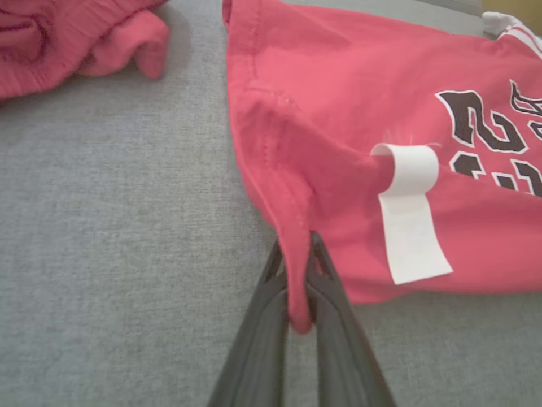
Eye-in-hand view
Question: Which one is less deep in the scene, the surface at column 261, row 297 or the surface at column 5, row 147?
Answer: the surface at column 261, row 297

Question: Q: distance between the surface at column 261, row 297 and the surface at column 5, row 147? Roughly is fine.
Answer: 6 in

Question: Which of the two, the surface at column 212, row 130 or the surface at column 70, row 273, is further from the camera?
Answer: the surface at column 212, row 130

